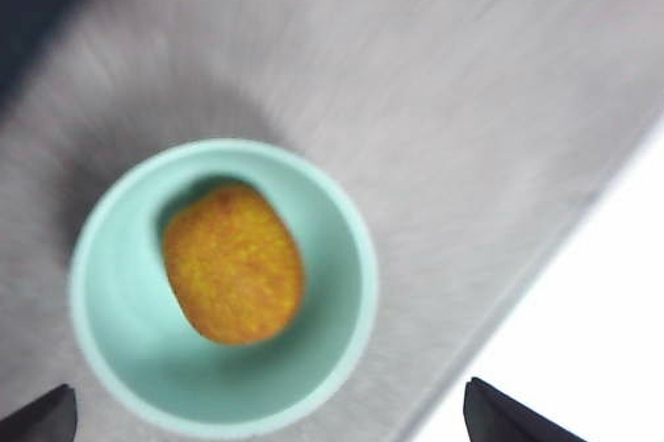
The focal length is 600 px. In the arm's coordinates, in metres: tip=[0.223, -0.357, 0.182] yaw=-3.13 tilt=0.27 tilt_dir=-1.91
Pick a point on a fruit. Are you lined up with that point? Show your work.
Fruit: pixel (232, 259)
Where the gripper would land: (246, 294)
Gap right in the picture ≈ -0.006 m
Gap up in the picture ≈ 0.015 m
Picture right, in the arm's axes = (cos(yaw), sin(yaw)) = (cos(-3.13), sin(-3.13)) = (-1.000, -0.012)
Picture up, in the arm's axes = (-sin(yaw), cos(yaw)) = (0.012, -1.000)
Move = gap right × picture right + gap up × picture up = -0.006 × (-1.000, -0.012) + 0.015 × (0.012, -1.000) = (0.006, -0.015) m
Goal = tip + move = (0.223, -0.357) + (0.006, -0.015) = (0.229, -0.372) m
Length of the move = √(0.006² + (-0.015)²) = 0.016 m
Lined up (within 0.02 m)? 0.016 < 0.02, so yes
